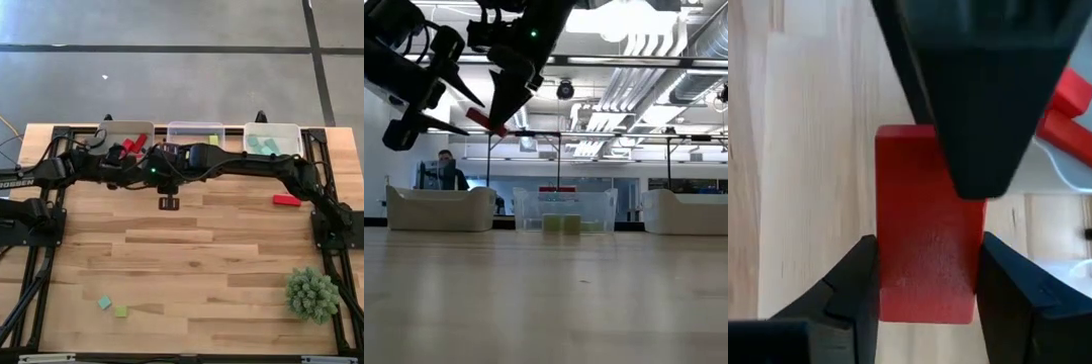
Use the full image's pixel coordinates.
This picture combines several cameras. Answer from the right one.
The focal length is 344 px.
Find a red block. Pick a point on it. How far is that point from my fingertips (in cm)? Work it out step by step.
Where the fingertips would meet: pixel (924, 248), depth ≈ 10.9 cm
Red block: pixel (926, 227), depth ≈ 9.4 cm
Ahead = object depth - fingertip depth = 9.4 - 10.9 = -1.5 cm
Right of the fingertips ≈ -0.1 cm
Down from the fingertips ≈ -0.8 cm
Total distance = sqrt(ahead^2 + right^2 + down^2) = sqrt((-1.5)^2 + (-0.1)^2 + (-0.8)^2) = 1.7 cm
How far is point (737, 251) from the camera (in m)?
0.237
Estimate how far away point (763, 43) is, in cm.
25.8
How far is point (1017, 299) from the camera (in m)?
0.069
